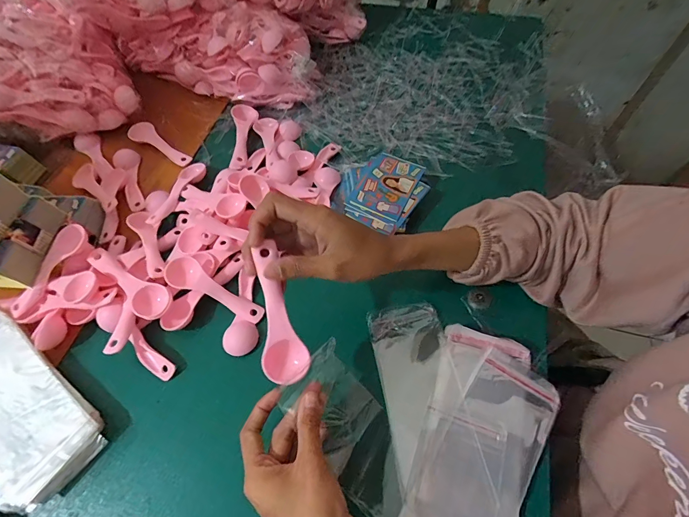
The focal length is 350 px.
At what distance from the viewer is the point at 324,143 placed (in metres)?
0.509

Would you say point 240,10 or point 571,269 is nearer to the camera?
point 571,269

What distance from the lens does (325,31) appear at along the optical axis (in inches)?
23.53

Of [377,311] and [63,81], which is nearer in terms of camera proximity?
[377,311]

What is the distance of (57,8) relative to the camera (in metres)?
0.535

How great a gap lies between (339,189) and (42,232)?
1.101 feet

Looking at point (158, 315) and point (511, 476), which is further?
point (158, 315)

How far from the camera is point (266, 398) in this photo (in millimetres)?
294

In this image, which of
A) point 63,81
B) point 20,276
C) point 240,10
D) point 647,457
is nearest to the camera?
point 647,457

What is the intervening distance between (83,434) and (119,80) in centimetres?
47.8

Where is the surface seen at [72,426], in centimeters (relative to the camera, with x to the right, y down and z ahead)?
(-24.2, 14.9, 31.1)

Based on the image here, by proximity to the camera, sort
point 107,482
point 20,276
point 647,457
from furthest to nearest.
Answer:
point 20,276
point 107,482
point 647,457

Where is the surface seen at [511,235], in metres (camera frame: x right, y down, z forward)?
(0.150, -0.020, 0.314)

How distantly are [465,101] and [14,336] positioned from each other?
626 mm

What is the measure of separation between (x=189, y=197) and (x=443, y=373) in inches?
14.21

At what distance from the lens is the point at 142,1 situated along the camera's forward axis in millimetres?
482

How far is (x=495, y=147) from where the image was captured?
476 millimetres

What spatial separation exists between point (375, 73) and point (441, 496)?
0.576 meters

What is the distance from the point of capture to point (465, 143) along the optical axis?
48.1 centimetres

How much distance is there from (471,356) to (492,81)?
1.433ft

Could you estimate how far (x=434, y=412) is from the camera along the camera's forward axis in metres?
0.313

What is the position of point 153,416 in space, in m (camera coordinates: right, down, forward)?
(-0.184, 0.153, 0.339)

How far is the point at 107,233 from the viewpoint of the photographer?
0.427m
